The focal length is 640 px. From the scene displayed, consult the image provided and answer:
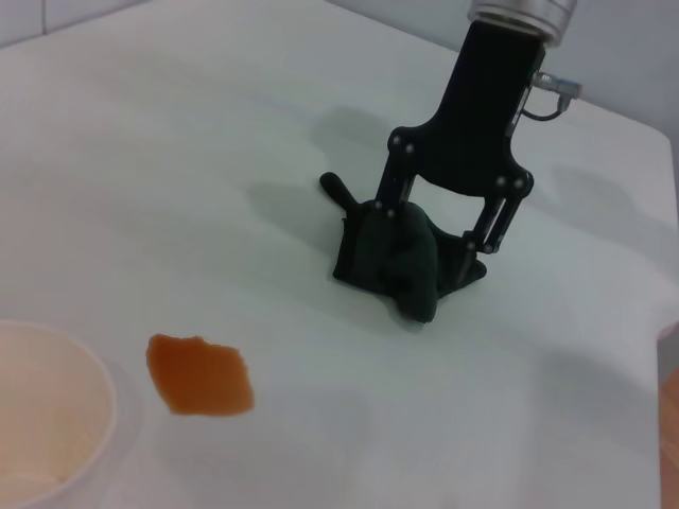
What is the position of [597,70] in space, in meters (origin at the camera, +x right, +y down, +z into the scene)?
(0.329, -0.232, 0.809)

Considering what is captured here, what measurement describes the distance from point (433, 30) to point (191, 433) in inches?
27.37

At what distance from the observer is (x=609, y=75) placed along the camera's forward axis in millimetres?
807

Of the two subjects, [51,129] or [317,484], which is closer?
[317,484]

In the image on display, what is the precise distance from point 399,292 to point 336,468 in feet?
0.444

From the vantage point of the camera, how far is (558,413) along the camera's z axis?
38.6 cm

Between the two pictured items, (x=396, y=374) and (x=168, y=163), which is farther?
(x=168, y=163)

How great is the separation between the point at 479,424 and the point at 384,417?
0.182ft

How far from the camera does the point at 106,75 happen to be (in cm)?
55.9

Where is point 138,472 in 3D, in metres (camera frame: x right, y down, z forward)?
(-0.086, 0.095, 0.289)

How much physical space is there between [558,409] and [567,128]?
1.465 ft

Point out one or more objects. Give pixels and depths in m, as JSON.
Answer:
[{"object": "rag", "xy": [392, 260], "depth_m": 0.432}]

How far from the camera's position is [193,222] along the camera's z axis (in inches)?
17.16

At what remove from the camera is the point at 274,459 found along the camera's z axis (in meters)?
0.312

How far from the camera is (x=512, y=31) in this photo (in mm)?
350

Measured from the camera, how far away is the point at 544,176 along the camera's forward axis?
630mm

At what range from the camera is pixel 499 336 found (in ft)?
1.398

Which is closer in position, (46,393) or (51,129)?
(46,393)
